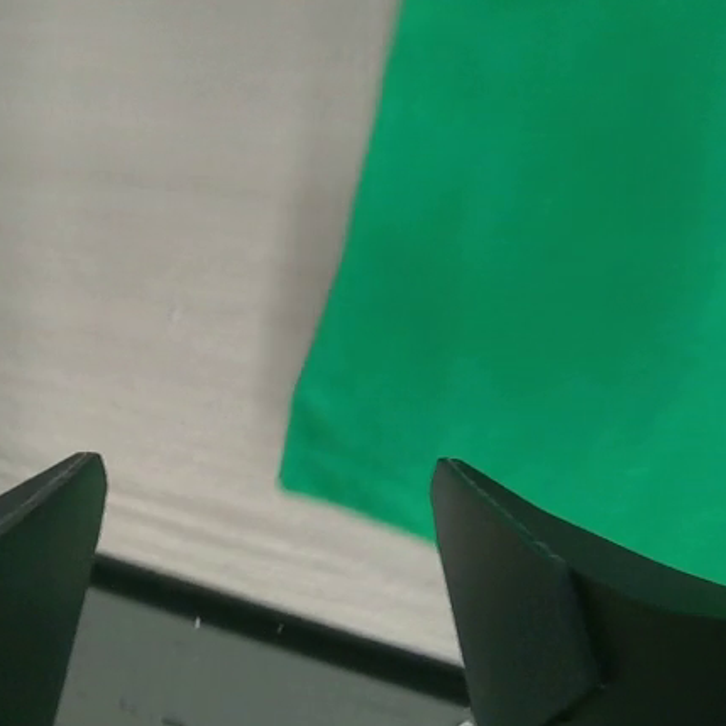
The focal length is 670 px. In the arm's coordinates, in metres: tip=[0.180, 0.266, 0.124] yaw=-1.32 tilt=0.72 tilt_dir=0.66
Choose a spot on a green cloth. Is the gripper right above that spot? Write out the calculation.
Green cloth: at (572, 303)
Spot straight below the gripper: (361, 387)
Offset right in the image: about 0.068 m
Offset up in the image: about 0.033 m
Image right, in the arm's axes = (cos(yaw), sin(yaw)) = (cos(-1.32), sin(-1.32)) = (0.248, -0.969)
Image up, in the arm's axes = (-sin(yaw), cos(yaw)) = (0.969, 0.248)
Move = offset right * image right + offset up * image up = 0.068 * (0.248, -0.969) + 0.033 * (0.969, 0.248) = (0.049, -0.058) m
Goal = tip + move = (0.180, 0.266) + (0.049, -0.058) = (0.229, 0.208) m
Distance to move = sqrt(0.049^2 + (-0.058)^2) = 0.076 m
Lined up (within 0.02 m)? 0.076 >= 0.02, so no
